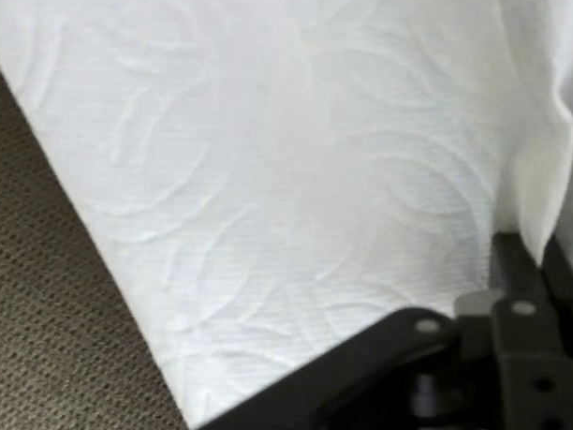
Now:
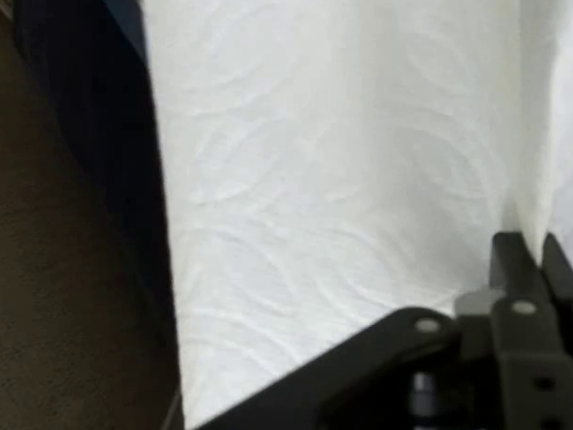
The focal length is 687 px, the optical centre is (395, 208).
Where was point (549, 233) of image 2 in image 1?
moved
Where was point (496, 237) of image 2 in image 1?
moved
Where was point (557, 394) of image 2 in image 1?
on the gripper
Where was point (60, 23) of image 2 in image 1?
out of view
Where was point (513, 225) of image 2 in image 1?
moved
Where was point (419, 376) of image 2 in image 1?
on the gripper
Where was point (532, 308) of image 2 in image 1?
on the gripper
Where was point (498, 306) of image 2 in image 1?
on the gripper
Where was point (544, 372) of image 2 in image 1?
on the gripper
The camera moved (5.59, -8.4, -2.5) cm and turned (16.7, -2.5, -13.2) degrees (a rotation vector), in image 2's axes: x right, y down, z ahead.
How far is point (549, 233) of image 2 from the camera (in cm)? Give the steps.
In image 1: it moved, so can't triangulate
Depth by eye ~ 16.3 cm
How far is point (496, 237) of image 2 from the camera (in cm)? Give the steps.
In image 1: it moved, so can't triangulate
Depth by eye ~ 16.4 cm
